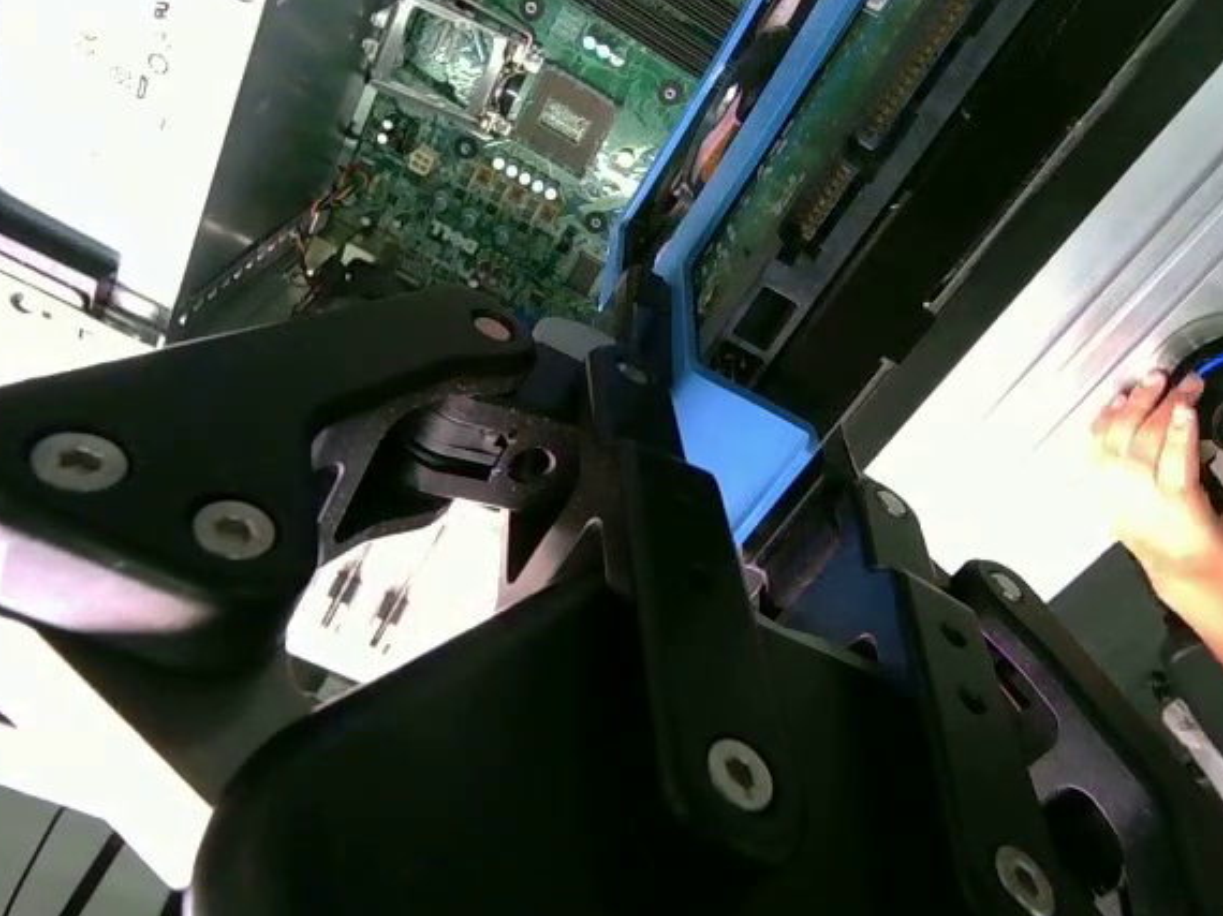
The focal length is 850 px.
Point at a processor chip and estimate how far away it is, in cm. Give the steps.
Position in the image: (565, 121)
Edge pixels: (528, 101), (601, 142)
Size in the image = sqrt((601 - 528)**2 + (142 - 101)**2) = 84 px
Physical size ~ 4.0 cm
Depth = focal length * physical size / size in the image = 850 * 4.0 / 84 = 40.5 cm
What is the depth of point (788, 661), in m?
0.09
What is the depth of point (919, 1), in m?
0.12
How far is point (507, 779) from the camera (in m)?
0.06
